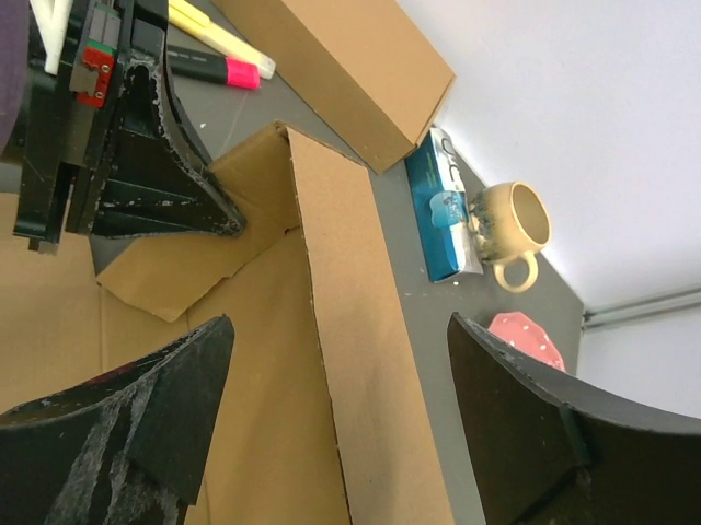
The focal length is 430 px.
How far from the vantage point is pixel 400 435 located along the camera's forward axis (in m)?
0.165

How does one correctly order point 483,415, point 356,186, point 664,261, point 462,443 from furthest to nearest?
point 664,261 → point 462,443 → point 356,186 → point 483,415

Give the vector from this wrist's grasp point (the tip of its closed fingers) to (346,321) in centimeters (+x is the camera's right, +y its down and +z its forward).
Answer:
(0.2, 0.1, 1.6)

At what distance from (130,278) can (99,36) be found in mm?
171

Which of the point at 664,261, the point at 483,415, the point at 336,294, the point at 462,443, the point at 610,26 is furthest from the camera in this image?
the point at 664,261

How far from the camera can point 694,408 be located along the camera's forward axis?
541 millimetres

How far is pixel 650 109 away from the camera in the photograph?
0.519m

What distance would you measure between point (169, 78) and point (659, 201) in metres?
0.656

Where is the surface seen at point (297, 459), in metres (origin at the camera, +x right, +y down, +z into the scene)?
(-0.028, 0.101, 0.223)

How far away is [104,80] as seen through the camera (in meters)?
0.133

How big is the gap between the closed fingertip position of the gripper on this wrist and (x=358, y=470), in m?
0.049

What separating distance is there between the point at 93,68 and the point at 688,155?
65.4 centimetres

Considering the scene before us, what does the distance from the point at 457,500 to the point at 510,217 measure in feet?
1.006

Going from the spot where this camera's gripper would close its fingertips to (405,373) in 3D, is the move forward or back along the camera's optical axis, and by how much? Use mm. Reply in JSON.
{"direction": "forward", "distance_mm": 34}

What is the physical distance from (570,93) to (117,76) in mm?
565

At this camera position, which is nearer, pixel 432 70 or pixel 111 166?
pixel 111 166

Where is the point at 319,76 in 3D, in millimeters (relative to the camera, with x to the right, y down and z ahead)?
(-32, -197, 443)

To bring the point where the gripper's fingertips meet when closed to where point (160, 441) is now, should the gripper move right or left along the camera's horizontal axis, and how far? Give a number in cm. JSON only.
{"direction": "left", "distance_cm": 3.7}

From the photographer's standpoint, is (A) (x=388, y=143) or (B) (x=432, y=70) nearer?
(A) (x=388, y=143)

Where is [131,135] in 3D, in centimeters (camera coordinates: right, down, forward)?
(-8.5, -5.1, 16.6)

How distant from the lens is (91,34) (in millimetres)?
126

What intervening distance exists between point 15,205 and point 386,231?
13.00 inches

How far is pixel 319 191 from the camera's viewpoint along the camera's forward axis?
0.180m

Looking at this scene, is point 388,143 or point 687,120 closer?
point 388,143

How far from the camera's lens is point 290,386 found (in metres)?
0.235

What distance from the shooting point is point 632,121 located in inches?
21.12

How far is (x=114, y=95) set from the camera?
139mm
